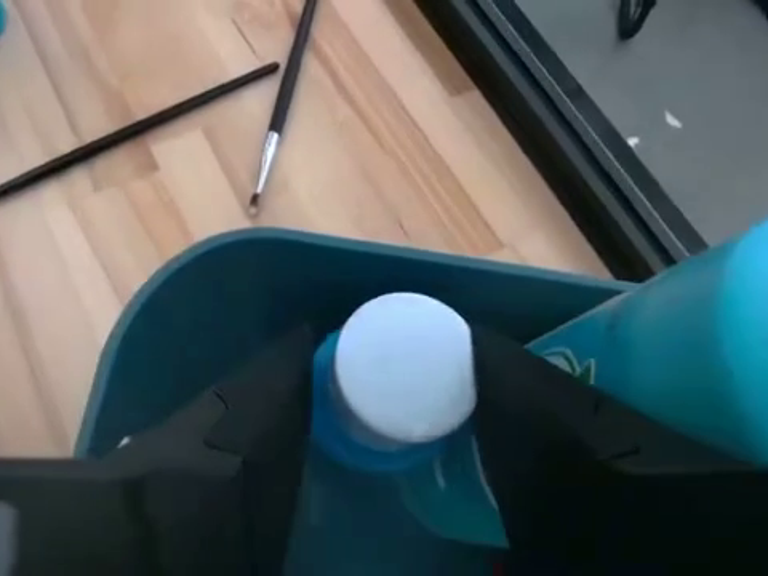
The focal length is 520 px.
Quick check: is the white cap at column 404, row 357 more than 40 mm wide?
Answer: No.
Imagine someone sliding the white cap at column 404, row 357 over to the light-blue bottle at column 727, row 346. Right or left, in the image?
Answer: Right.
